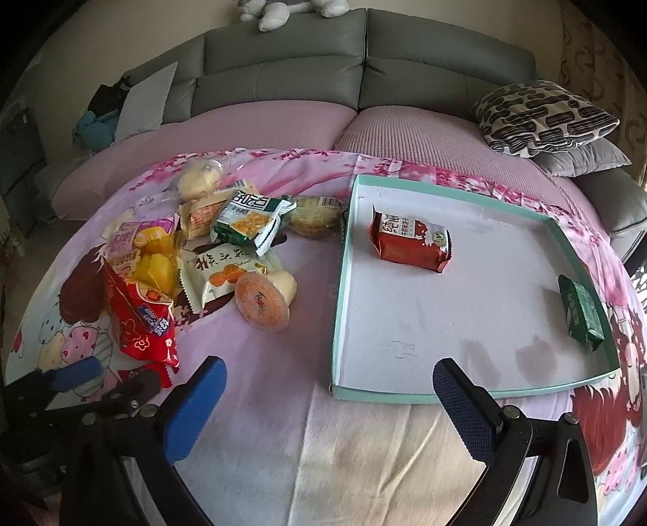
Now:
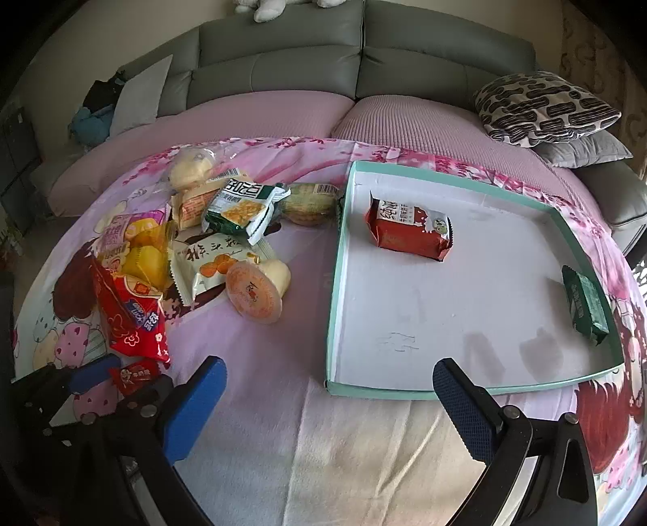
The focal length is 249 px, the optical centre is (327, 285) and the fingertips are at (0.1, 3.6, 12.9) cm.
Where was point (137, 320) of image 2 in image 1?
[149, 325]
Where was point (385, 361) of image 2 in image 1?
[386, 367]
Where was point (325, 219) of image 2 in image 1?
[330, 231]
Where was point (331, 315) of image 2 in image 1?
[336, 324]
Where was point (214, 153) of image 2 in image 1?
[221, 164]
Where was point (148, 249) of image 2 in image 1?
[158, 257]
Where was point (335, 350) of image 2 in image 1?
[339, 356]
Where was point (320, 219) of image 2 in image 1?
[325, 231]
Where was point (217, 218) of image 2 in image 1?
[226, 229]
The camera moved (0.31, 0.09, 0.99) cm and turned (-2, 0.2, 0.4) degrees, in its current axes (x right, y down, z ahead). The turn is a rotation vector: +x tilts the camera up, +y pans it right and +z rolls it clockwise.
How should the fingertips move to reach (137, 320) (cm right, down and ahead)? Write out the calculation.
In image 1: (149, 325)
Lens distortion: too large to triangulate
Depth ≈ 10.7 cm
Right of the camera ≈ -10.5 cm
Down from the camera ≈ 1.9 cm
From the fingertips = (right, down, depth) - fingertips = (-10.5, 1.9, 10.7) - (0.1, 3.6, 12.9) = (-10.6, -1.7, -2.2) cm
Between the fingers? no
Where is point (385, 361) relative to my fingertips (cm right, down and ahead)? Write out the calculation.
In image 1: (386, 367)
Lens distortion: small
With the camera's turn undone = (386, 367) rotated by (2, -0.2, -0.4) degrees = (385, 357)
Parallax in y = 357 - 361 = -4 px, too small to triangulate
Depth ≈ 15.0 cm
Right of the camera ≈ 3.7 cm
Down from the camera ≈ 4.8 cm
From the fingertips = (right, down, depth) - fingertips = (3.7, 4.8, 15.0) - (0.1, 3.6, 12.9) = (3.6, 1.2, 2.1) cm
Between the fingers? no
